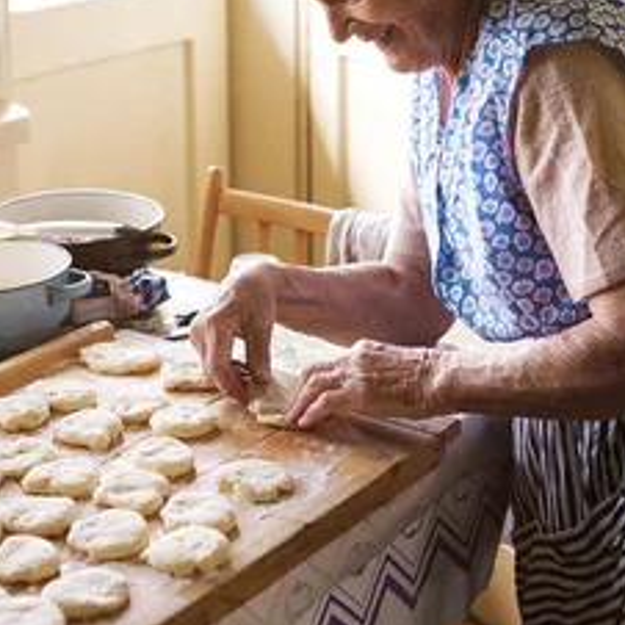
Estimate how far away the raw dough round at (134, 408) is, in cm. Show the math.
Endpoints: (107, 404), (168, 403)
Actual size: about 6.3 cm
Apparent size = sqrt((168 - 107)^2 + (404 - 403)^2) = 61 px
Focal length: about 1530 px
Distance from the camera = focal length * actual size / apparent size = 1530 * 6.3 / 61 = 158.0 cm
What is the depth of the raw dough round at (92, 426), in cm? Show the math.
Endpoints: (53, 425), (123, 436)
Actual size: about 7.1 cm
Apparent size = sqrt((123 - 53)^2 + (436 - 425)^2) = 71 px
Distance from the camera = focal length * actual size / apparent size = 1530 * 7.1 / 71 = 153.0 cm
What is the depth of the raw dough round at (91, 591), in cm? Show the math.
Endpoints: (43, 595), (130, 584)
Actual size: about 7.0 cm
Apparent size = sqrt((130 - 43)^2 + (595 - 584)^2) = 88 px
Distance from the camera = focal length * actual size / apparent size = 1530 * 7.0 / 88 = 121.7 cm
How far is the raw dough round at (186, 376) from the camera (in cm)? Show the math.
Endpoints: (160, 378), (209, 379)
Actual size: about 5.2 cm
Apparent size = sqrt((209 - 160)^2 + (379 - 378)^2) = 49 px
Distance from the camera = focal length * actual size / apparent size = 1530 * 5.2 / 49 = 162.4 cm
